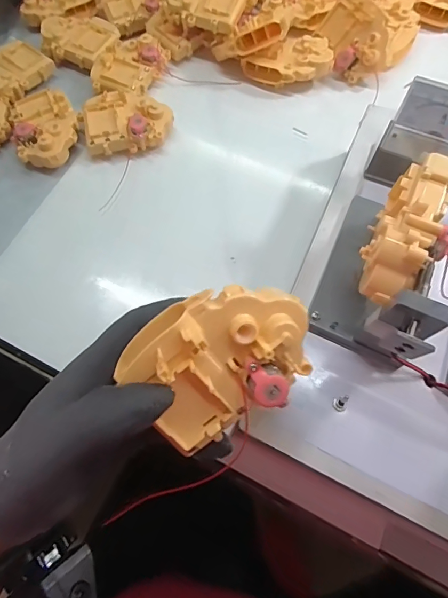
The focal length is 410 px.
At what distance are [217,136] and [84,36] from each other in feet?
0.717

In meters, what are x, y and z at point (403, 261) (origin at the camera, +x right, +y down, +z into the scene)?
(0.100, -0.023, 0.241)

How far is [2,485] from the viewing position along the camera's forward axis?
19.5cm

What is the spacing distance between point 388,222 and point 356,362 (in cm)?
10.1

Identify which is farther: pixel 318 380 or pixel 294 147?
pixel 294 147

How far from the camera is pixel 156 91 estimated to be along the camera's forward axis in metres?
0.462

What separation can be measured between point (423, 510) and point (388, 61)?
0.448m

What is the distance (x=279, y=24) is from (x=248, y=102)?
8.6 centimetres

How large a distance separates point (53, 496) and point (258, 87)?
46.7cm

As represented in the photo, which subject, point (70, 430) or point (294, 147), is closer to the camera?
point (70, 430)

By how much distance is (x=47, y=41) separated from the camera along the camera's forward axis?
17.74 inches

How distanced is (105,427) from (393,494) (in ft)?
0.614

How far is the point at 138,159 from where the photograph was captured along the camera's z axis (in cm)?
42.4

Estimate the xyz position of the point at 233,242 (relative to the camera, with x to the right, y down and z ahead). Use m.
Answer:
(0.008, -0.059, 0.408)

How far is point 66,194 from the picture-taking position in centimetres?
41.0

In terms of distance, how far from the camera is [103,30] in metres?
0.462

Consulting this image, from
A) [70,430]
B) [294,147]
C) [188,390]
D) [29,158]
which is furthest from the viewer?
[294,147]

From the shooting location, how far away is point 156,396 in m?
0.192

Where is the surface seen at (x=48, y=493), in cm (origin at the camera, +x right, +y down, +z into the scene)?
(-8.3, 9.0, 19.5)

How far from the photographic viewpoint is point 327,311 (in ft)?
0.983

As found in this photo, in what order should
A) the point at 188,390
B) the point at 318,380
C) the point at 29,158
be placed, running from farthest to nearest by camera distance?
the point at 29,158
the point at 318,380
the point at 188,390

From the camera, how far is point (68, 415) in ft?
0.625
